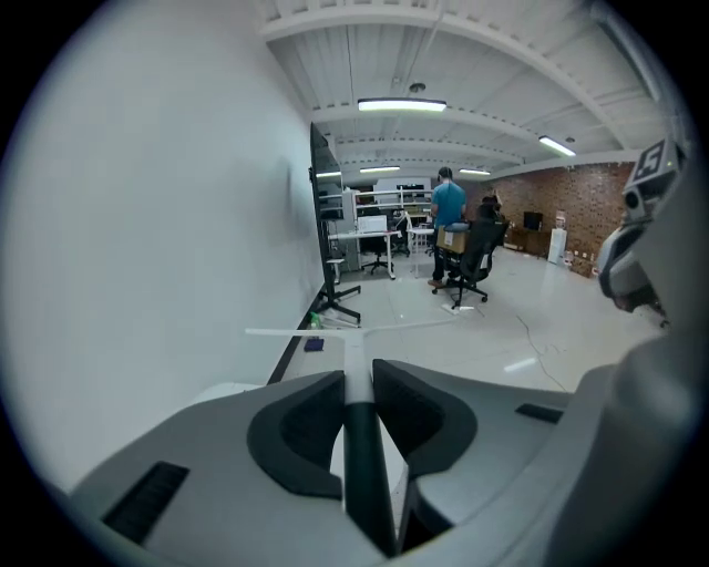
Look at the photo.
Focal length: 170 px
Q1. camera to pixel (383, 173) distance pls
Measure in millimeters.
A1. 4353 mm

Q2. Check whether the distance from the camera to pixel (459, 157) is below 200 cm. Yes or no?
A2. no

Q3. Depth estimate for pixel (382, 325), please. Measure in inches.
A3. 63.0 in

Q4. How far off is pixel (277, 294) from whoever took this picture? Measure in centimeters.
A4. 115.8 cm

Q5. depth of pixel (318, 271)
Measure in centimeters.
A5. 226.4 cm

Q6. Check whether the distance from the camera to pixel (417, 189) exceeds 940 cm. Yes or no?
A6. no

